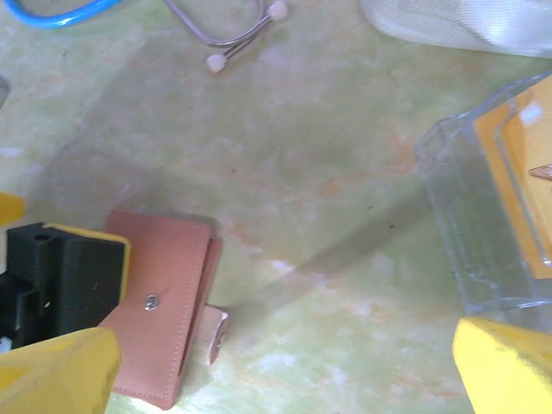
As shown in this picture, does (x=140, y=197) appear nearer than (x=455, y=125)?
No

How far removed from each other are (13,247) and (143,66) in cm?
17.1

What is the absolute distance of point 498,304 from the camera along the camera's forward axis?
18.2cm

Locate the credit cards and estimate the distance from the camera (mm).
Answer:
(517, 165), 162 mm

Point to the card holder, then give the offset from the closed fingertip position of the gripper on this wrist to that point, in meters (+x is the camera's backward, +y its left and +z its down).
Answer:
(164,319), offset (-0.108, 0.070, 0.031)

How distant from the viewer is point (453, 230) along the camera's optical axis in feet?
0.639

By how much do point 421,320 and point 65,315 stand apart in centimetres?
18.1

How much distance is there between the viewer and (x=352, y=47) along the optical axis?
0.757 ft

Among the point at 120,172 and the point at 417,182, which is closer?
the point at 417,182

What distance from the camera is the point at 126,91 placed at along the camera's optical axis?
254mm

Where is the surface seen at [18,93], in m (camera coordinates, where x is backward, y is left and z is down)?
(-0.271, 0.212, -0.093)

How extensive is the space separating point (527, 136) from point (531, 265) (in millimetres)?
62

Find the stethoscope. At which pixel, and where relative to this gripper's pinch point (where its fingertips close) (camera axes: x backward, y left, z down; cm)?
[216,63], offset (-14.3, 4.5, -13.8)

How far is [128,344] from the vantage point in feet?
0.659

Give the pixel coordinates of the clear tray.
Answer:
(448, 216)

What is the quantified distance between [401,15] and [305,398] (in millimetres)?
234

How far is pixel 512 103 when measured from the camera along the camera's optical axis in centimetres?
16.2

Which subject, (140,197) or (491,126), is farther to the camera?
(140,197)

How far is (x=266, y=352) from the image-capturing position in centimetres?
19.8

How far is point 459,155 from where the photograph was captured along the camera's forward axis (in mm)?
203

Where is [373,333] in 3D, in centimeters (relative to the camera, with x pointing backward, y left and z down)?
(-19.0, -5.4, 7.2)
